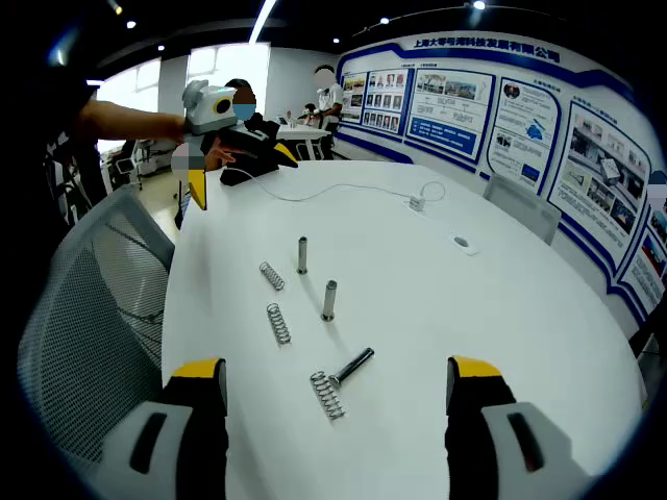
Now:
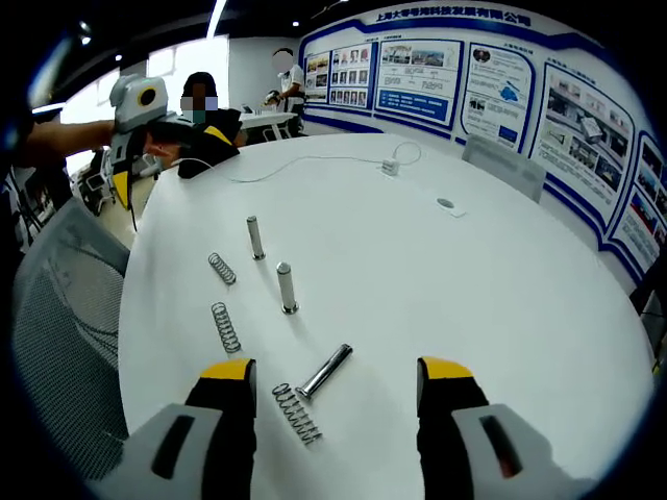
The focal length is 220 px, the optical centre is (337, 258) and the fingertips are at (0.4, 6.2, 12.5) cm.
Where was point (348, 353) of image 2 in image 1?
[371, 354]
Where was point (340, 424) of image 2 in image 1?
[361, 409]
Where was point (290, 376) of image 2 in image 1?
[325, 367]
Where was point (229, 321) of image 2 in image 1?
[282, 319]
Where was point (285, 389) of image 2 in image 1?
[321, 375]
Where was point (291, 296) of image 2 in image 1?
[331, 307]
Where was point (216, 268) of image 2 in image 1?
[266, 274]
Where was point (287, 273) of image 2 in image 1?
[333, 289]
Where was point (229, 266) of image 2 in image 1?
[279, 274]
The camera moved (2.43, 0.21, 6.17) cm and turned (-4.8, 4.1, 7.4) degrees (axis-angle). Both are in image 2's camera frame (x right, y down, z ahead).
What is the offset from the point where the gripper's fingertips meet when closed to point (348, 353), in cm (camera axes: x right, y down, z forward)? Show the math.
Match in image 1: (371, 354)
Lens distortion: too large to triangulate
Depth ≈ 17.3 cm
Right of the camera ≈ 0.9 cm
Down from the camera ≈ 8.0 cm
Offset = (right, down, depth) − fingertips = (0.9, 8.0, 17.3) − (0.4, 6.2, 12.5) = (0.5, 1.8, 4.8) cm
Between the fingers? no
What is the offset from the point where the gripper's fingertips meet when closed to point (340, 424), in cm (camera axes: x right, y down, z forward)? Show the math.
Match in image 1: (361, 409)
Lens distortion: too large to triangulate
Depth ≈ 13.2 cm
Right of the camera ≈ 0.2 cm
Down from the camera ≈ 12.6 cm
Offset = (right, down, depth) − fingertips = (0.2, 12.6, 13.2) − (0.4, 6.2, 12.5) = (-0.2, 6.4, 0.7) cm
Between the fingers? no
